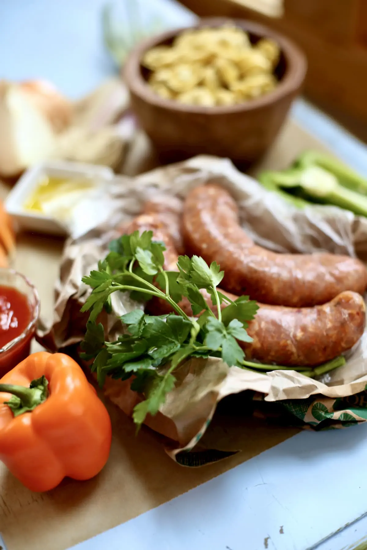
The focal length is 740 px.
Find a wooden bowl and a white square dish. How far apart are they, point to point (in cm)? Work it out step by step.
Wooden bowl: at (216, 121), depth ~ 59.0 cm
White square dish: at (35, 180), depth ~ 62.8 cm
Offset in the image plane ~ 15.8 cm
Depth offset = 62.8 - 59.0 = 3.8 cm
Straight-line distance = sqrt(offset in the image plane**2 + depth offset**2) = sqrt(15.8**2 + 3.8**2) = 16.3 cm
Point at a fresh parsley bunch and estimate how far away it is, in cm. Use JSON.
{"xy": [161, 332], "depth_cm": 46.1}
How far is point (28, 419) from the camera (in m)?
0.446
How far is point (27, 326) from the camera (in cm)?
50.2
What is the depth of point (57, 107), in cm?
72.8
